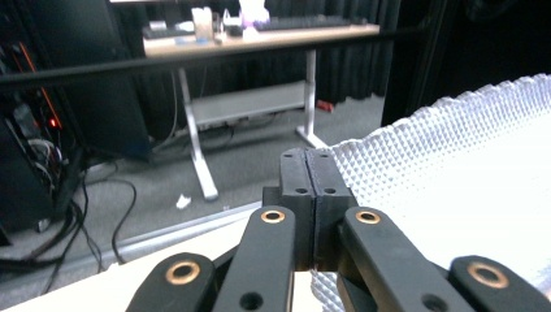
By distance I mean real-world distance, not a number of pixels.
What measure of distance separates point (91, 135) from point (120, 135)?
0.898ft

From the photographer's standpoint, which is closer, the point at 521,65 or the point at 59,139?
the point at 521,65

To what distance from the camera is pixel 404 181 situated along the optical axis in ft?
0.602

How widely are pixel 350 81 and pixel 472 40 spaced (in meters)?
1.200

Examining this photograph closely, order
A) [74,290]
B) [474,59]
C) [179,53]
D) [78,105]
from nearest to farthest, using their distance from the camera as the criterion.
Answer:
[74,290] → [179,53] → [474,59] → [78,105]

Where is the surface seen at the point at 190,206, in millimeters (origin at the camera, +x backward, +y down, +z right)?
(-1381, 243, -418)

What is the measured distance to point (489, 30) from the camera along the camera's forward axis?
1.133 meters

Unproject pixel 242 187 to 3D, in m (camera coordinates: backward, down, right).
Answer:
(-1.492, 0.166, -0.176)

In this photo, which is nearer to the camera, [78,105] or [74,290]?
[74,290]

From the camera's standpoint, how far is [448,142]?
18.9 centimetres

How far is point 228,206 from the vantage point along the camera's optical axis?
1376mm

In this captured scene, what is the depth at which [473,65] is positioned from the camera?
121.1 cm

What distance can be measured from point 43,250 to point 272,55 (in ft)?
3.894

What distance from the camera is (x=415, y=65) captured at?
4.324 ft

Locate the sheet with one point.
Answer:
(456,170)

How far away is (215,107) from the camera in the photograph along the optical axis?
5.166 ft

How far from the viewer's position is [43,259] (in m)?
1.118

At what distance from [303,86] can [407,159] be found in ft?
5.374
